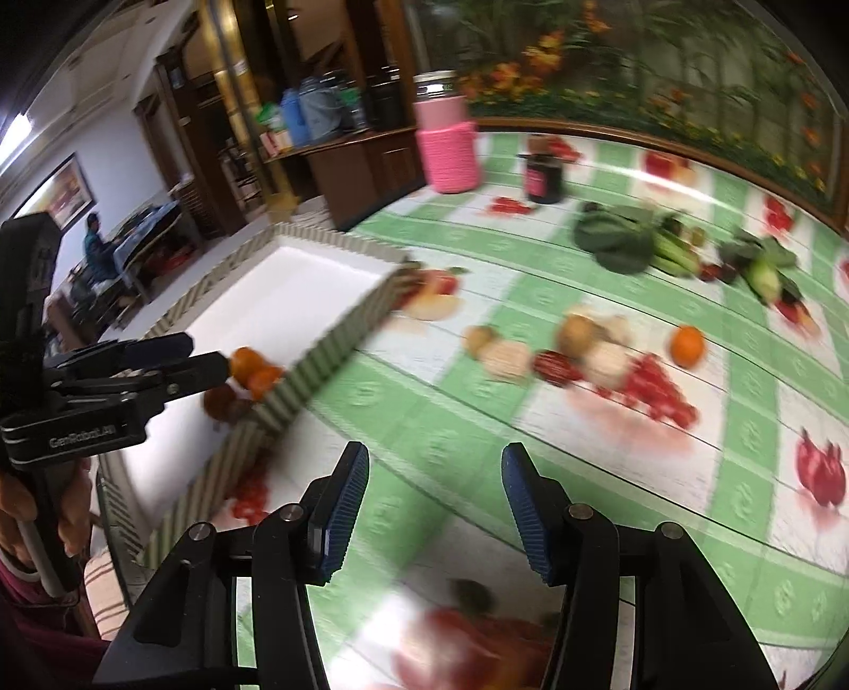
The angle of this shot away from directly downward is 45°.
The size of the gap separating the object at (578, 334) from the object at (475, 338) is 1.5 inches.
